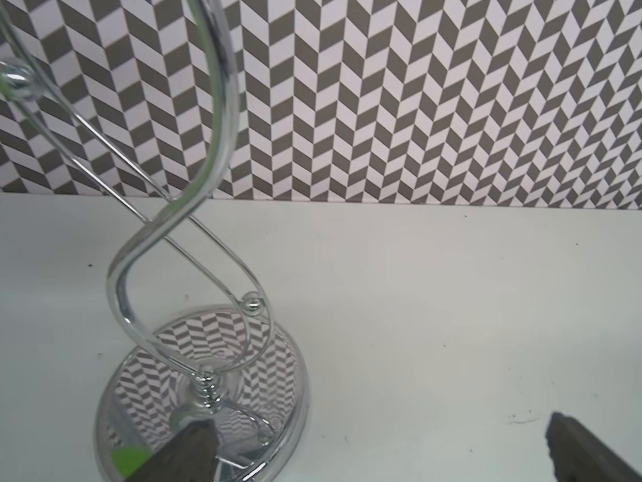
<question>How far is the chrome stand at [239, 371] from the end effector fingertips? Say it as you would aloud.</question>
<answer>Nine inches.</answer>
